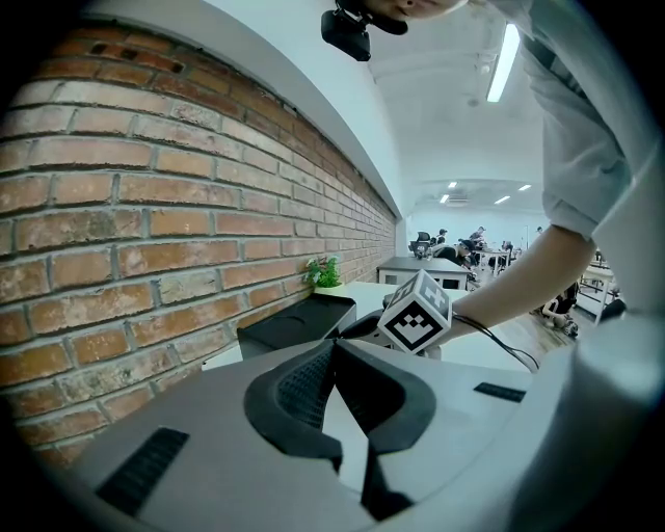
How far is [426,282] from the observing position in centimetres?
19.3

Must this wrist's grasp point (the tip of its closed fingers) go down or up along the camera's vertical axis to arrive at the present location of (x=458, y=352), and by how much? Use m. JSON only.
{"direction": "down", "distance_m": 0.136}

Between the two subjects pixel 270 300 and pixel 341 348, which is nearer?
pixel 341 348

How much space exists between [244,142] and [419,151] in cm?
346.9

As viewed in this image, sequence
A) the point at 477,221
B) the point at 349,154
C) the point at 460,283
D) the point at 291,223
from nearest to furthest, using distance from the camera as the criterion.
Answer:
the point at 291,223
the point at 349,154
the point at 460,283
the point at 477,221

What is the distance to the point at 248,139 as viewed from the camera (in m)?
0.318

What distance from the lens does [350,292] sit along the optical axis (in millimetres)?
741

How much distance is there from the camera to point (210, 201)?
0.263 meters

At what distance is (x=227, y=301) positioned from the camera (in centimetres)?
30.4

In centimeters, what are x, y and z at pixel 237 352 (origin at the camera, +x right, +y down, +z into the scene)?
(-21.9, 20.8, 29.9)

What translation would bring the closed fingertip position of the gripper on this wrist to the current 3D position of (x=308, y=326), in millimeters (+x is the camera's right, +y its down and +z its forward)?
(-57, 72, 180)

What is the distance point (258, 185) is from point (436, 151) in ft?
11.683

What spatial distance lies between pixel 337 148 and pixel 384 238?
1370mm

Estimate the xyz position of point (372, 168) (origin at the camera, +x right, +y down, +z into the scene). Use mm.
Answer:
(246, -589, 891)

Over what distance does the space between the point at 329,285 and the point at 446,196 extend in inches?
225.59

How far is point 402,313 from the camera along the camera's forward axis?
0.579 feet

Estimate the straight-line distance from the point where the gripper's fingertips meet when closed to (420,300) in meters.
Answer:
0.107

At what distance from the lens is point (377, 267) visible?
1.534 meters

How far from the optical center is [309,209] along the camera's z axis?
0.558 m

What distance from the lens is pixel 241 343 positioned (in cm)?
25.2

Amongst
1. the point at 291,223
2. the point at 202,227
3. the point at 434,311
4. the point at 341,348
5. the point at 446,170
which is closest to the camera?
the point at 341,348

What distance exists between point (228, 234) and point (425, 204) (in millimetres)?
5725

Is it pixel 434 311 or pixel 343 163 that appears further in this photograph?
pixel 343 163

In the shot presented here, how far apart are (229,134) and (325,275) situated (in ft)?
1.604

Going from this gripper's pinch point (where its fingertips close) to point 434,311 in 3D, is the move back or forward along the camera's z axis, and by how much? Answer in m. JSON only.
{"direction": "forward", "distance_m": 0.050}

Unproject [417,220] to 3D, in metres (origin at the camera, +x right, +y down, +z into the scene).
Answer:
(2.757, -1.364, 4.734)

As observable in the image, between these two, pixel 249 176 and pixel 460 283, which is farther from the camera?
pixel 460 283
